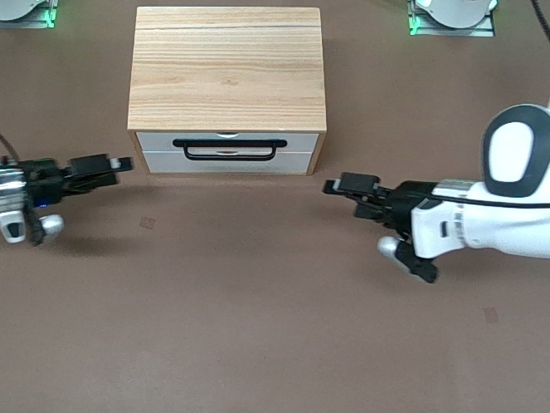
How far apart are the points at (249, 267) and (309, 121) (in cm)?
31.8
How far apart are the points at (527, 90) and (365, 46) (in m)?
0.369
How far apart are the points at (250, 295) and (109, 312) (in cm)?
27.6
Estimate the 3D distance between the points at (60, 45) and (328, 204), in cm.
71.0
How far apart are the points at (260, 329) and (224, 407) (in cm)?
15.7
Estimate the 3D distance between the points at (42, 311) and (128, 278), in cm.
17.4
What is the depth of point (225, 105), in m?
0.954
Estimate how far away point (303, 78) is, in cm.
97.0
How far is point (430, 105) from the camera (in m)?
1.192
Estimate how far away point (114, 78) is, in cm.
121.9
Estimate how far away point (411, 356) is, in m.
1.025
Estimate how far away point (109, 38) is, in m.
1.255
